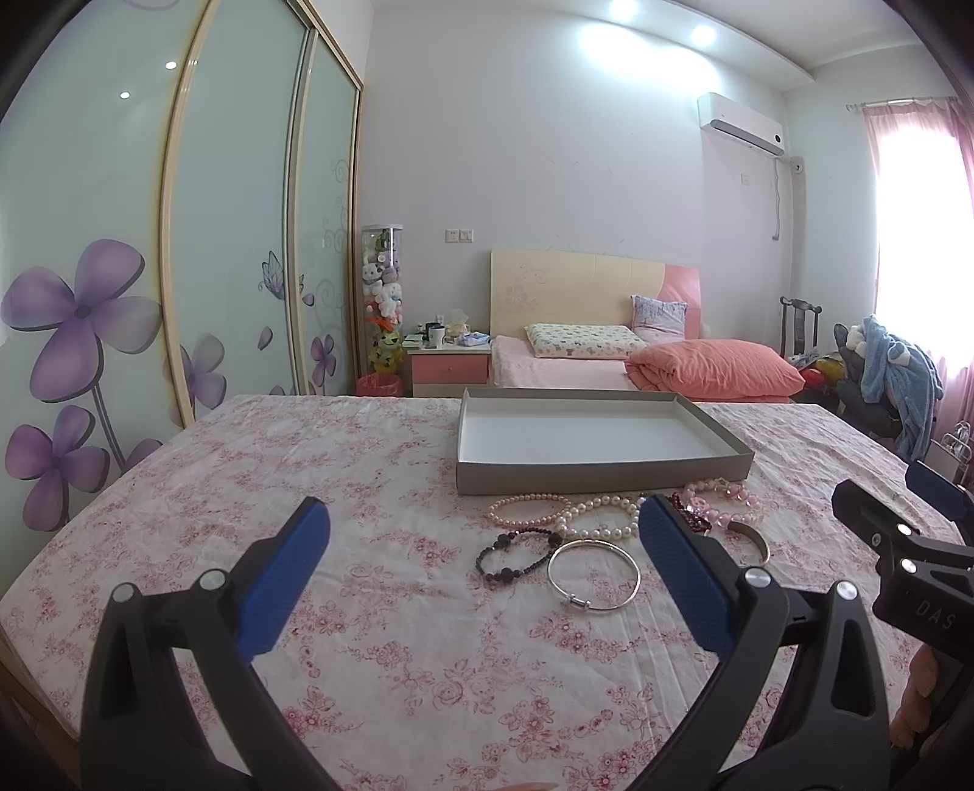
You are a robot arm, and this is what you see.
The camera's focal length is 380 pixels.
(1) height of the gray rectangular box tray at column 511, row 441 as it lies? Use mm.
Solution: Its top is 36 mm up.
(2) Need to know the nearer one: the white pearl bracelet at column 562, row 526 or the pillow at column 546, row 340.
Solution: The white pearl bracelet is closer to the camera.
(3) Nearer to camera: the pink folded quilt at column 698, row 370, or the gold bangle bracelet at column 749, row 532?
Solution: It looks like the gold bangle bracelet is nearer.
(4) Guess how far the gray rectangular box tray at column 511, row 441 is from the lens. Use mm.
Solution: Looks like 443 mm.
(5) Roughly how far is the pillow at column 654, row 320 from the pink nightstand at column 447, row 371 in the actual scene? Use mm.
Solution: Around 1349 mm.
